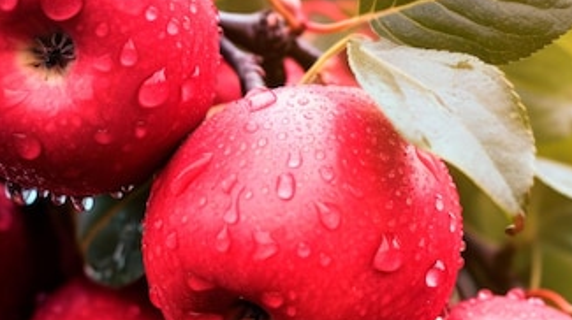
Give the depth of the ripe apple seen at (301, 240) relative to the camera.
40.5 cm.

